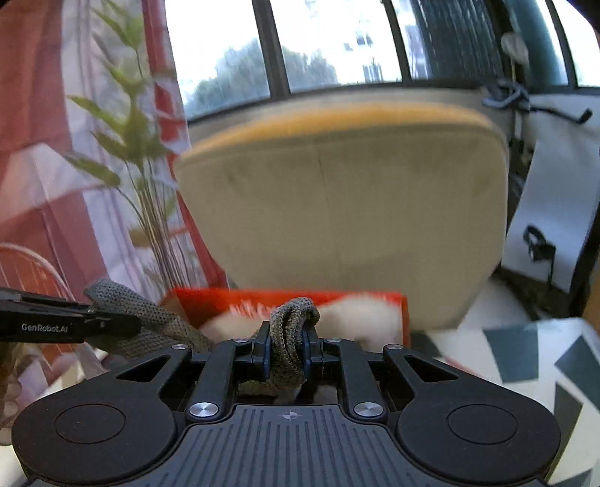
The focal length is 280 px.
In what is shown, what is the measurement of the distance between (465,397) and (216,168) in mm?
295

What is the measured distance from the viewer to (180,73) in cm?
150.0

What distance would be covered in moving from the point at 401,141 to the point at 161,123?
0.69 m

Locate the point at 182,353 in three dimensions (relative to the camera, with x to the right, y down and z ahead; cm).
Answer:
(-3.3, 2.9, 8.2)

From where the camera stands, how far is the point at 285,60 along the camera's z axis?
4.437 feet

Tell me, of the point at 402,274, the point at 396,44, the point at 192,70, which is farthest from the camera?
the point at 192,70

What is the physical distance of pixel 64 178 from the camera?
1.388ft

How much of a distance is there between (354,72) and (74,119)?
1452 millimetres

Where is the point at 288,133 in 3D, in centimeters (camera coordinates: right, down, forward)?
(0.2, -11.9, 23.9)

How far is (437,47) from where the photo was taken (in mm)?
1109

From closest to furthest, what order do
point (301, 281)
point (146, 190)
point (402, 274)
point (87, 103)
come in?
point (402, 274) < point (301, 281) < point (87, 103) < point (146, 190)

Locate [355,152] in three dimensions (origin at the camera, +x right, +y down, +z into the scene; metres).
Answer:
(0.061, -0.098, 0.231)

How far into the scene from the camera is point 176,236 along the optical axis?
2.445 ft

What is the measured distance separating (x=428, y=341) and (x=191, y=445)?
0.41m

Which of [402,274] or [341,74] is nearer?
[402,274]

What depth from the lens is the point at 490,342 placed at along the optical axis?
32.9cm

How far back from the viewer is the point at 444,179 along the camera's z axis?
0.758ft

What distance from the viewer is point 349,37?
1203 millimetres

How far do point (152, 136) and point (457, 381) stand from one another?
0.79m

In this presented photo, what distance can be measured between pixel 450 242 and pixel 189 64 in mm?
1951

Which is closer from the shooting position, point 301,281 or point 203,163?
point 203,163

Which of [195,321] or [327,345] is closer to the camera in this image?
[327,345]

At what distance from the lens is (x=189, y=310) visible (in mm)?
384
